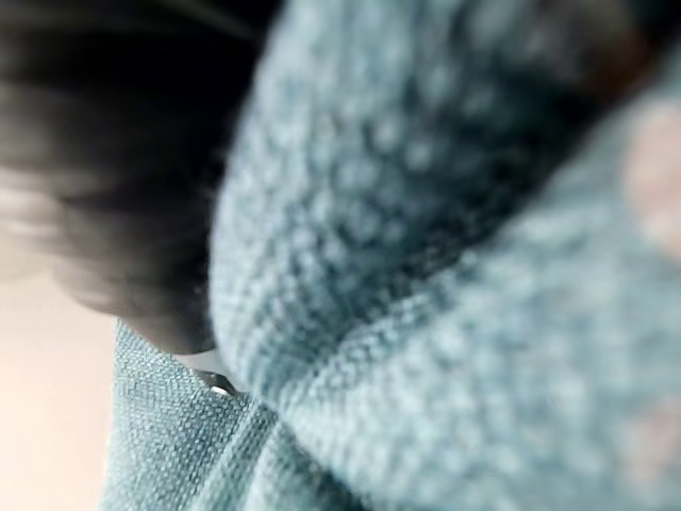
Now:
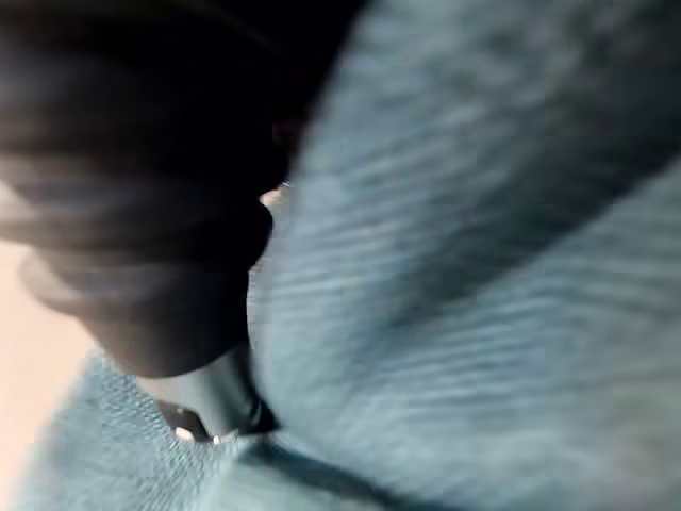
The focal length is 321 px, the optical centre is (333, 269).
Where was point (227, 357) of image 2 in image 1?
on the gripper
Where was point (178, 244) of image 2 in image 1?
on the gripper
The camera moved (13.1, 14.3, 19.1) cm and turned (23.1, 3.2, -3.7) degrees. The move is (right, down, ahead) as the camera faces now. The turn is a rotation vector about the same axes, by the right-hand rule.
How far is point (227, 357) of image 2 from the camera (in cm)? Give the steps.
Match in image 1: it moves with the camera, so can't triangulate
Estimated depth ≈ 8.1 cm
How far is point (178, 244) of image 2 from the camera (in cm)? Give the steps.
Match in image 1: it moves with the camera, so can't triangulate
Estimated depth ≈ 6.1 cm
